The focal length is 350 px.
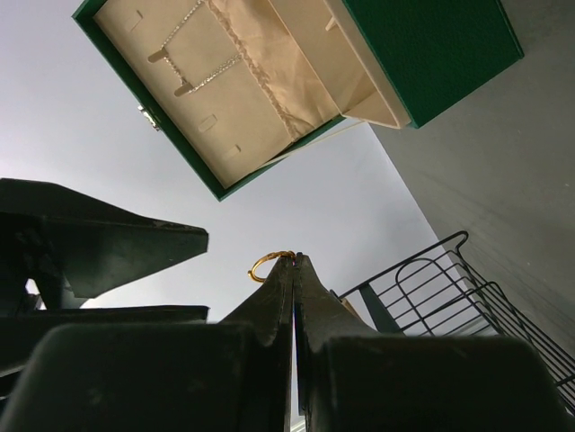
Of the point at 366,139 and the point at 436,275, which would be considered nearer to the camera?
the point at 366,139

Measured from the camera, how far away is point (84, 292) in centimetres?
17.2

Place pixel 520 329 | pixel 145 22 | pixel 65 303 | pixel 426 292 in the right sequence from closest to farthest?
1. pixel 65 303
2. pixel 145 22
3. pixel 520 329
4. pixel 426 292

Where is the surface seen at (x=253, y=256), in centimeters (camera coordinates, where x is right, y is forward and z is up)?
(-7.5, 68.5, -7.8)

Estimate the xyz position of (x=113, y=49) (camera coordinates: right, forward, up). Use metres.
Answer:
(-0.183, 0.356, 0.172)

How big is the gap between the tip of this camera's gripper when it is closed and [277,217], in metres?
0.513

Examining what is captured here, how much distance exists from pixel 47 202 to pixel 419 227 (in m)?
0.644

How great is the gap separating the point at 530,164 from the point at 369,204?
0.450 metres

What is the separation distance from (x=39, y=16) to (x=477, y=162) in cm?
65.3

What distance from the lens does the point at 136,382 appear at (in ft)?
0.102

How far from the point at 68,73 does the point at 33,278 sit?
0.536 meters

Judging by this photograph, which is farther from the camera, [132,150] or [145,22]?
[132,150]

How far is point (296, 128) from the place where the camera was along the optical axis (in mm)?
363

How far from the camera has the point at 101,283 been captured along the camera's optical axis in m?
0.168

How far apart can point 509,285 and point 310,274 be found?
40.1 centimetres

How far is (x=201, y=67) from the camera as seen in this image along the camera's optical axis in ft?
1.162

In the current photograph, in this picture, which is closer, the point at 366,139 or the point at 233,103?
the point at 233,103

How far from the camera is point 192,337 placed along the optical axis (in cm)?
3.4

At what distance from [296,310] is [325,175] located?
566 millimetres

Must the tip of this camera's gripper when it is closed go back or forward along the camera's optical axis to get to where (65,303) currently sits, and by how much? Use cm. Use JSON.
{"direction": "forward", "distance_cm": 2.7}

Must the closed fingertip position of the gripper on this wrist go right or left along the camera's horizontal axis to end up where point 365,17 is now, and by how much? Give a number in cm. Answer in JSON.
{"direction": "right", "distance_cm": 3.1}

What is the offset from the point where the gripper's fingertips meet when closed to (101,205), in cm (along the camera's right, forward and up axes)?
(-8.3, 0.1, 2.4)

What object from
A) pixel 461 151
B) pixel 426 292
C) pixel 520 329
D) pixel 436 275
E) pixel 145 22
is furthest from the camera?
pixel 426 292

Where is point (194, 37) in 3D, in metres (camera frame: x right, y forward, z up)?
(-0.096, 0.342, 0.176)

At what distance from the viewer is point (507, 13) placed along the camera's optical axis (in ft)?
0.508

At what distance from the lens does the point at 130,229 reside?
0.146 meters

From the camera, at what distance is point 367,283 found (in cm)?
46.6
